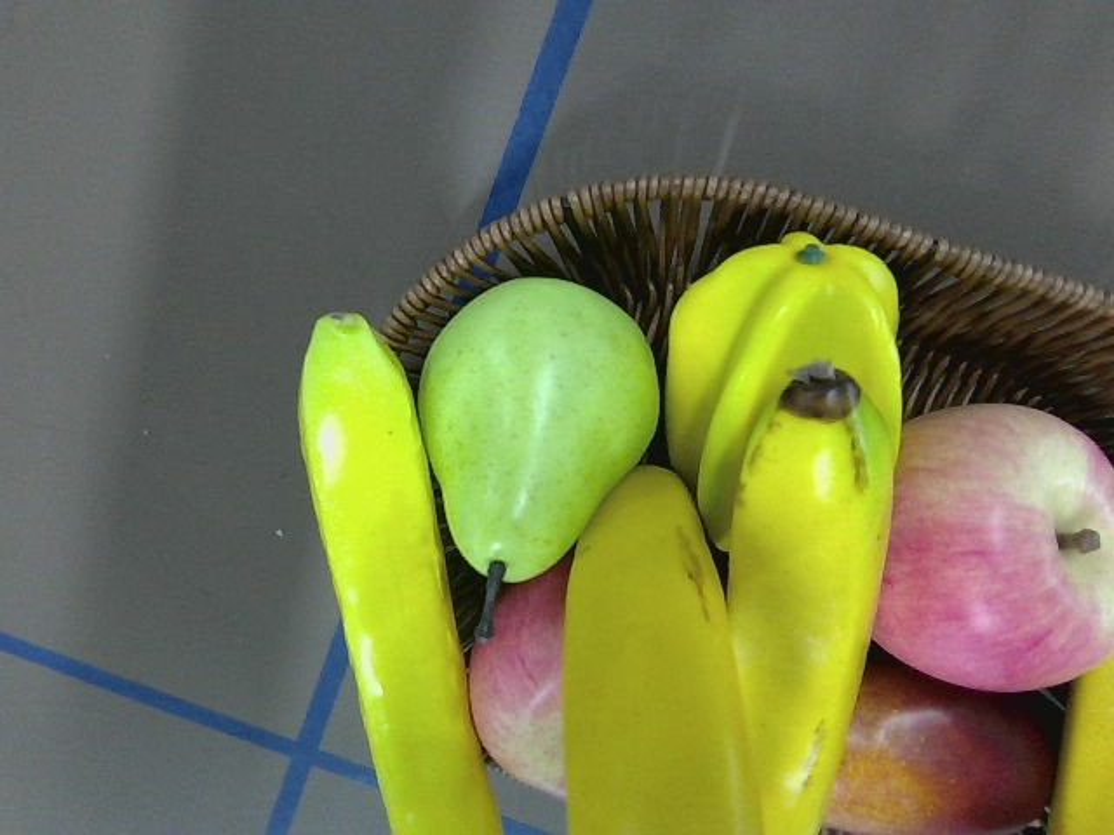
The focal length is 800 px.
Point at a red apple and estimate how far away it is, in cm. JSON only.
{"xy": [996, 601], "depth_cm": 20.6}
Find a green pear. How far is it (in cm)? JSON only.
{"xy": [540, 399], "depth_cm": 21.6}
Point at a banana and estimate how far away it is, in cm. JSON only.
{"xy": [357, 421], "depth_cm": 21.6}
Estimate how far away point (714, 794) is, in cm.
15.6
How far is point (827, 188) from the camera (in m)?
0.257
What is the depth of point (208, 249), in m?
0.281
